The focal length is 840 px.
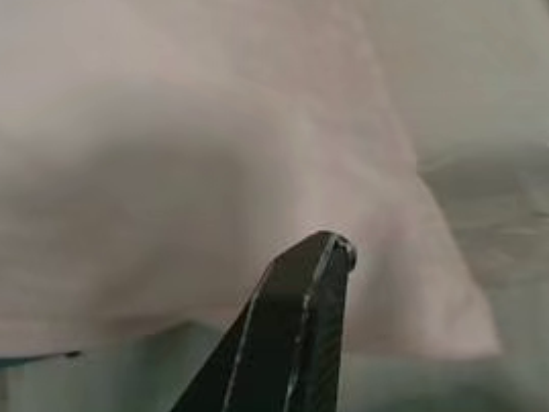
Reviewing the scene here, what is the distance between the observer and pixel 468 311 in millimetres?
245

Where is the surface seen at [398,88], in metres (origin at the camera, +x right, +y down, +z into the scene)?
(0.045, -0.042, 0.291)

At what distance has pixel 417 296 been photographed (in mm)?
238

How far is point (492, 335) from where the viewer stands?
0.816 feet

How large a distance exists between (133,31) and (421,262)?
102 millimetres

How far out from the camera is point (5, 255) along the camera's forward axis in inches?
9.42

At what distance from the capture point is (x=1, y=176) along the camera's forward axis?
220 millimetres

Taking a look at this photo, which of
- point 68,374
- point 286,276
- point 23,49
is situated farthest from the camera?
point 68,374

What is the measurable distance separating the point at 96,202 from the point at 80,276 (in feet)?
0.10

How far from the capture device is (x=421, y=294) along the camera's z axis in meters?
0.24

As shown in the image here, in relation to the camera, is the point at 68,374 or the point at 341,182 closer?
the point at 341,182

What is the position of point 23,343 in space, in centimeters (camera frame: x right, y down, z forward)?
(-7.8, 4.4, 28.2)

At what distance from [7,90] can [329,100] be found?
0.286 feet

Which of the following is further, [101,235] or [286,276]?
[101,235]

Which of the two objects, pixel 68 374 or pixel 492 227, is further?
pixel 68 374

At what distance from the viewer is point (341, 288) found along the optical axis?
106mm

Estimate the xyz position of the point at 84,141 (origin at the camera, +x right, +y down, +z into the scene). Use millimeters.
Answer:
(-47, -17, 219)

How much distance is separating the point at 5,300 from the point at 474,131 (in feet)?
0.52

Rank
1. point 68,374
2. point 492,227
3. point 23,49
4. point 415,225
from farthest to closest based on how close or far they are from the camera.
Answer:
point 68,374, point 492,227, point 415,225, point 23,49

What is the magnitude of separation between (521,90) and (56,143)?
15.1 centimetres

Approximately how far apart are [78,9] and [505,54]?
14.1 centimetres

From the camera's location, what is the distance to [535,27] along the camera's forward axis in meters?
0.27

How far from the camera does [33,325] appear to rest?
27.1 centimetres
